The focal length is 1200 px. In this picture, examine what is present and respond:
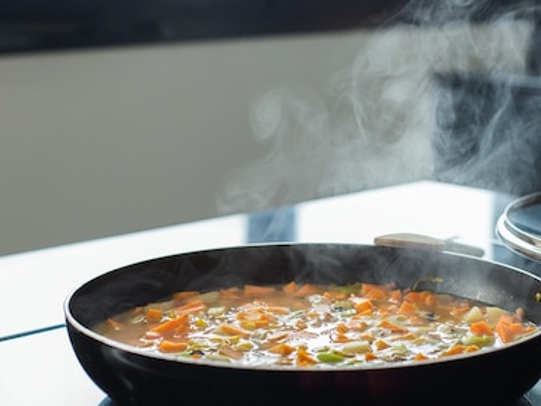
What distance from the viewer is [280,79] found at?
352 cm

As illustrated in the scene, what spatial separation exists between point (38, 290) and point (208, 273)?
0.28 m

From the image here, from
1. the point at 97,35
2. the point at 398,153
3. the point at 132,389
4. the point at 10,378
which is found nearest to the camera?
the point at 132,389

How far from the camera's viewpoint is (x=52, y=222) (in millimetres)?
3056

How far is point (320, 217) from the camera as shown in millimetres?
1829

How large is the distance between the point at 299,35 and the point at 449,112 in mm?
638

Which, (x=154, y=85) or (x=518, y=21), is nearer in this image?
(x=154, y=85)

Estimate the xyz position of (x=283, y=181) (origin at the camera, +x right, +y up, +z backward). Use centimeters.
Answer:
(4, 7, -366)

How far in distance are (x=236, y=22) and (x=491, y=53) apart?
105 centimetres

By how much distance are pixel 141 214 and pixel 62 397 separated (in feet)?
7.21

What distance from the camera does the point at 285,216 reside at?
1.85 meters

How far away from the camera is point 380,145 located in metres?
3.94

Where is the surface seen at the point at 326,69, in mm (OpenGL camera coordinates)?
(169, 405, -3651)

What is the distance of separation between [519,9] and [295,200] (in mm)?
1175

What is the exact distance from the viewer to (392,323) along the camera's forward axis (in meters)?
1.15

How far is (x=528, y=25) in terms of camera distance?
4.12m

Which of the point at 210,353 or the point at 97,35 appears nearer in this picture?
the point at 210,353

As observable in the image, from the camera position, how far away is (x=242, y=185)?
365 centimetres

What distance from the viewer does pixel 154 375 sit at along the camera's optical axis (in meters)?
0.89

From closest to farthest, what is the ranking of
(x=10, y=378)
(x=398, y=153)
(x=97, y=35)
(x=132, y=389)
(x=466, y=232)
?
1. (x=132, y=389)
2. (x=10, y=378)
3. (x=466, y=232)
4. (x=97, y=35)
5. (x=398, y=153)

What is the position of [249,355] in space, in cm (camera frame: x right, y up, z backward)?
(-2, -13, -106)

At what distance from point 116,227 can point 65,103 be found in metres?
0.37

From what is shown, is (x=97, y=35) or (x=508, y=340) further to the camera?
(x=97, y=35)
